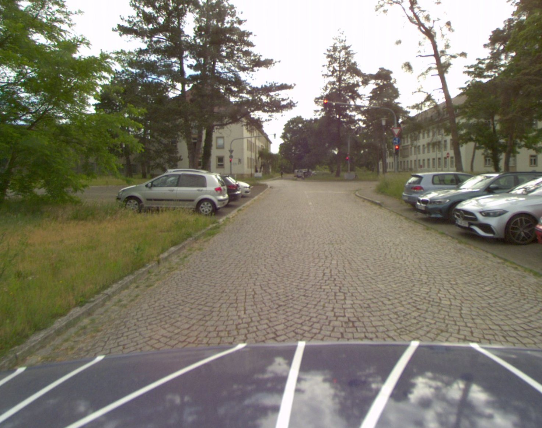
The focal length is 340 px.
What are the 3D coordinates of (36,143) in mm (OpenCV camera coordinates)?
(-5829, -1817, 8889)

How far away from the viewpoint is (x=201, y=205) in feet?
38.4

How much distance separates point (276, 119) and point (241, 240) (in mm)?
23840

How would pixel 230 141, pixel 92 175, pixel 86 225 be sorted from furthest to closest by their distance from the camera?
pixel 230 141, pixel 92 175, pixel 86 225

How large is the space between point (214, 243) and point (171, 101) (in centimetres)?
2588

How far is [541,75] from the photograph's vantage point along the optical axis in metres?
11.5

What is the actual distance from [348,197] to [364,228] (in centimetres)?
1054

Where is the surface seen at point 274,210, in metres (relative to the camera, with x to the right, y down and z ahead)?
(0.21, -0.20, 14.33)

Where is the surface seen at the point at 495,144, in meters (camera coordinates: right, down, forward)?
(23.96, -7.30, 33.03)

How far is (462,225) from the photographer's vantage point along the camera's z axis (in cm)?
737

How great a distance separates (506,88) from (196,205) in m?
12.4

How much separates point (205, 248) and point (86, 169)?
19.9 ft

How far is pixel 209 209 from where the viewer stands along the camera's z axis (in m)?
11.7

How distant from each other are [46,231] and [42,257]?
2877 millimetres

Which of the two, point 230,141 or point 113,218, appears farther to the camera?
point 230,141

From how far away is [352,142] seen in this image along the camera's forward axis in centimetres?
4967

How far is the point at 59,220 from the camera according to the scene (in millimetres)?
10056

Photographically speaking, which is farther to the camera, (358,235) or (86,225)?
(86,225)

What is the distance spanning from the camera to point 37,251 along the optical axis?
24.3 feet

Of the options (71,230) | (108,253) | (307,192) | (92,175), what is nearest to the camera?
(108,253)

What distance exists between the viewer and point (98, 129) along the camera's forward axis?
1157cm

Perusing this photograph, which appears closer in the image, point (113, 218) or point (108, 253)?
point (108, 253)

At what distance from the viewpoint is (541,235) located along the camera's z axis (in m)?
5.54
